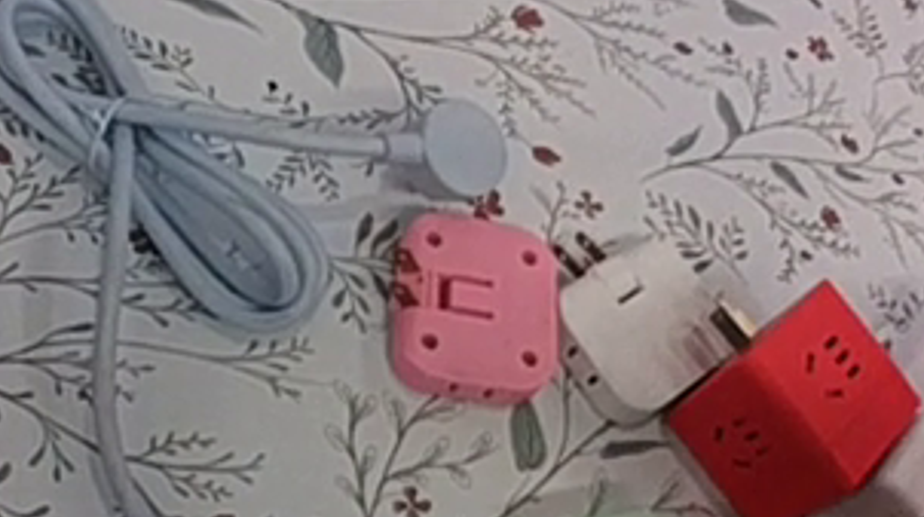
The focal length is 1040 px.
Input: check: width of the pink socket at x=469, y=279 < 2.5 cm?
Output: No.
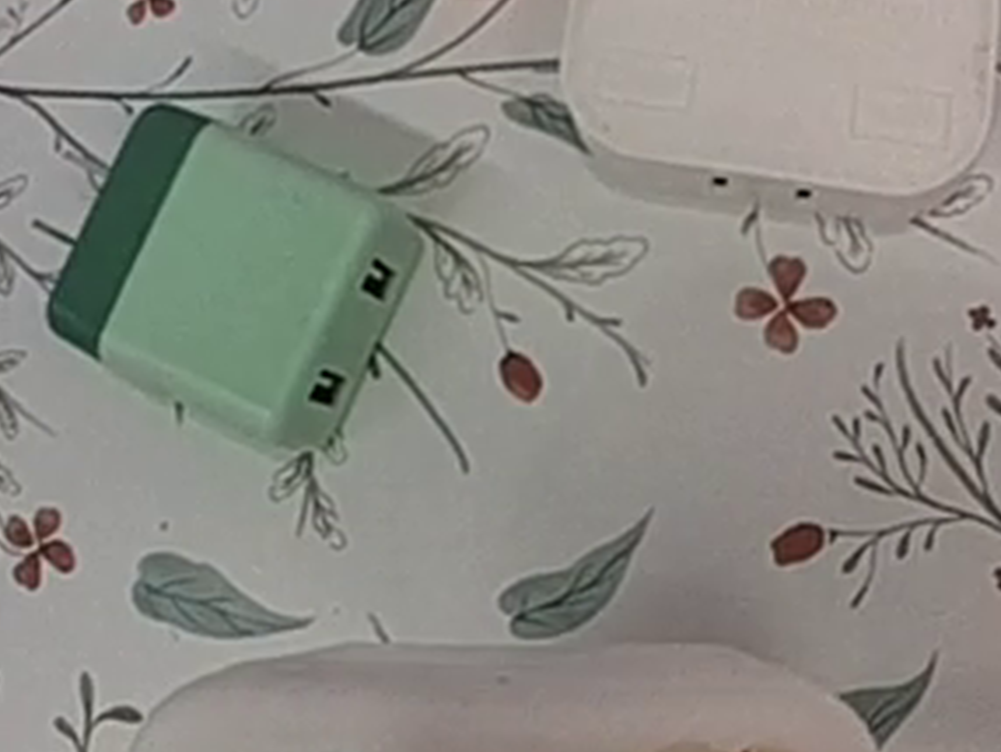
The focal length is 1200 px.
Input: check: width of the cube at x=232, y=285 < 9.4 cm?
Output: Yes.
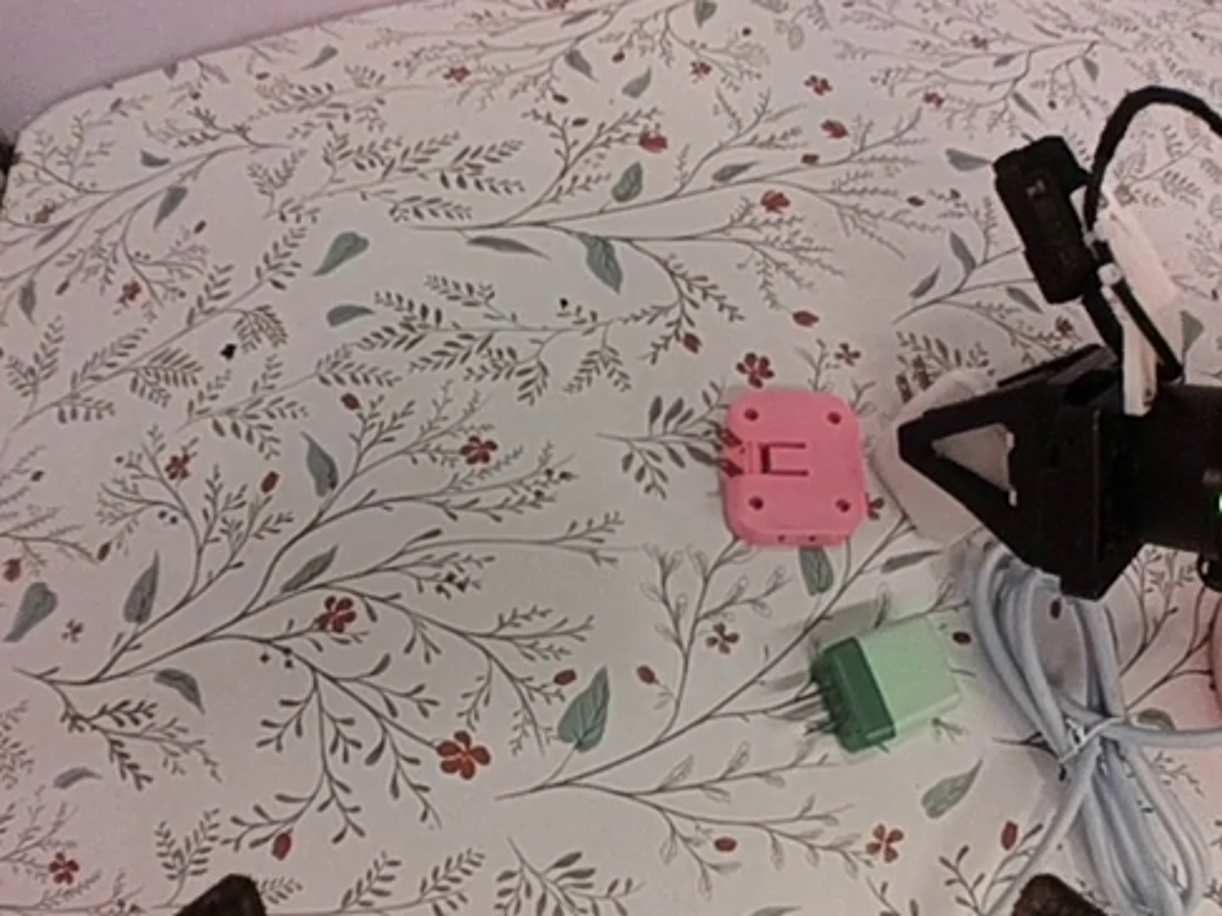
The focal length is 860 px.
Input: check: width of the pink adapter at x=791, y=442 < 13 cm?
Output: Yes.
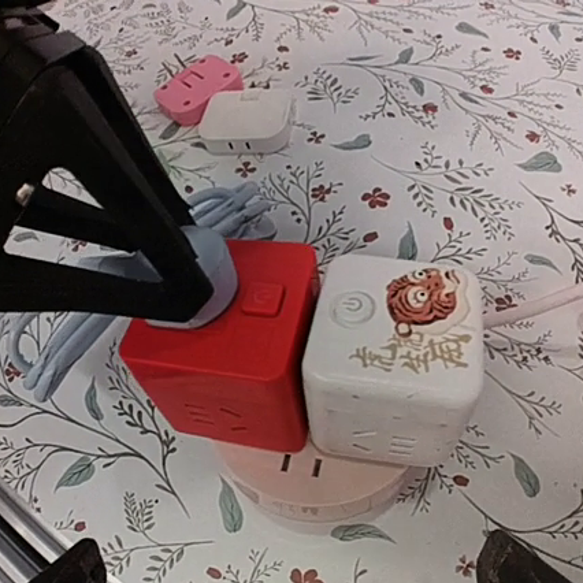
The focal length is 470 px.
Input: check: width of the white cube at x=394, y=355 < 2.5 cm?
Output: No.
